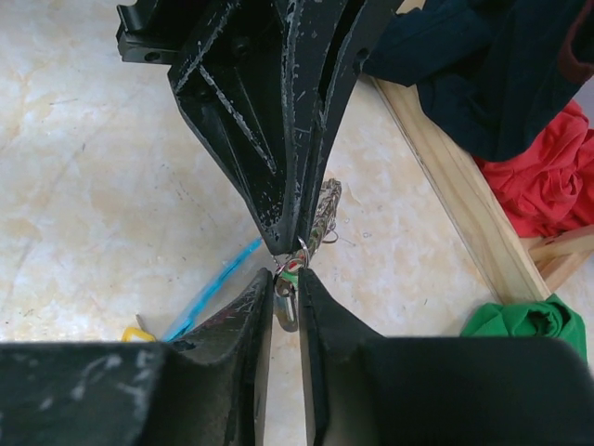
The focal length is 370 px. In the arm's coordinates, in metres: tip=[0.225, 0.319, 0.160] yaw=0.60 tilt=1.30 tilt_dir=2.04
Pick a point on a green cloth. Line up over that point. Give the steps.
Green cloth: at (549, 318)
Going straight down, the gripper lands at: (285, 276)
Offset right in the picture ≈ 0.317 m
Offset up in the picture ≈ 0.016 m (as if seen from straight overhead; perspective puts the point's pixel below the landing spot)
Picture right, in the arm's axes = (cos(yaw), sin(yaw)) = (cos(0.60), sin(0.60)) = (0.825, 0.565)
Picture up, in the arm's axes = (-sin(yaw), cos(yaw)) = (-0.565, 0.825)
Move = offset right · picture right + offset up · picture up = 0.317 · (0.825, 0.565) + 0.016 · (-0.565, 0.825) = (0.252, 0.192) m
New position = tip + move = (0.225, 0.319) + (0.252, 0.192) = (0.477, 0.511) m
Length of the move = √(0.252² + 0.192²) = 0.317 m
Already lined up (within 0.02 m)? 0.317 ≥ 0.02, so no
